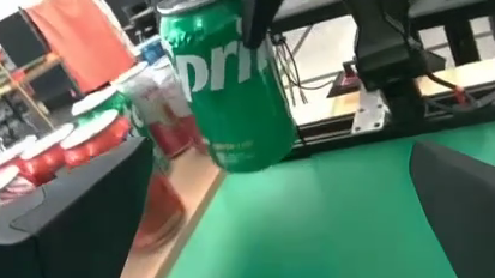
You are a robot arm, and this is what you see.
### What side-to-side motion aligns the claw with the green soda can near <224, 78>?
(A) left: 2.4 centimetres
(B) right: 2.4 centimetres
(A)

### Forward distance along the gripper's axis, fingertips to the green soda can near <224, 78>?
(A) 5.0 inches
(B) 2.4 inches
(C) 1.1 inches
(A)

